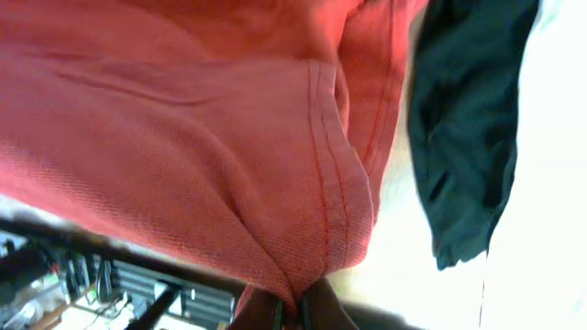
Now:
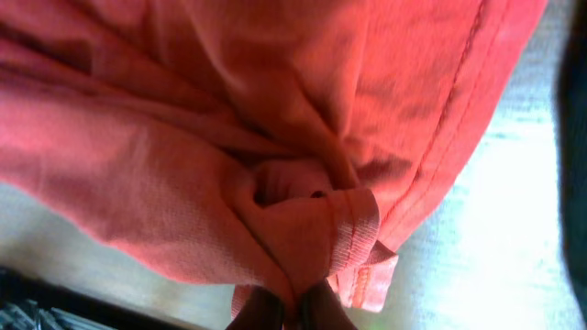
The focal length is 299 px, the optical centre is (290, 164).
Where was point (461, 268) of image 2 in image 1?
[384, 200]
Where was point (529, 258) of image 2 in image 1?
[407, 193]
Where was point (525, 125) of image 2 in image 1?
[400, 137]
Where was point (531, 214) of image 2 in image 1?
[406, 172]
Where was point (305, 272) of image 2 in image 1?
on the gripper
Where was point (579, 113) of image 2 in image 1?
[412, 133]
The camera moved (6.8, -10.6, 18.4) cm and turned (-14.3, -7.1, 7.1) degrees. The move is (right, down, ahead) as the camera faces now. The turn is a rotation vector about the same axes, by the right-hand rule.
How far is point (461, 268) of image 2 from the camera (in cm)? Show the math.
Same point in image 1: (384, 200)
Lens distortion: small
With the camera's turn undone = (384, 200) rotated by (14.3, 7.1, -7.1) degrees = (427, 110)
Shift in y = 110 - 268 = -158 px
Pixels from centre = 110 - 164 = -54 px
Depth = (focal length × move down - pixels from centre × move ahead) / shift = (299 × (-10.6) - (-54) × 18.4) / (-158) = (-3169.4 - (-993.6)) / (-158) = -2175.8 / (-158) = 13.8 cm
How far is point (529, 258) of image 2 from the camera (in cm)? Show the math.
Same point in image 1: (407, 193)
Lens distortion: small
With the camera's turn undone = (407, 193) rotated by (14.3, 7.1, -7.1) degrees = (452, 99)
Shift in y = 99 - 258 = -159 px
Pixels from centre = 99 - 164 = -65 px
Depth = (focal length × move down - pixels from centre × move ahead) / shift = (299 × (-10.6) - (-65) × 18.4) / (-159) = (-3169.4 - (-1196)) / (-159) = -1973.4 / (-159) = 12.4 cm
